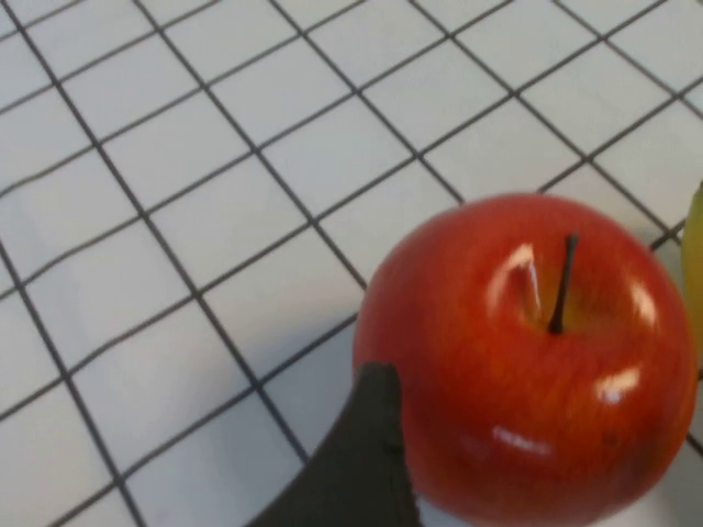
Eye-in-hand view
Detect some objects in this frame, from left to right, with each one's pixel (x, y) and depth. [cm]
- red apple: [545, 360], 13.8 cm
- yellow fruit: [692, 238], 20.1 cm

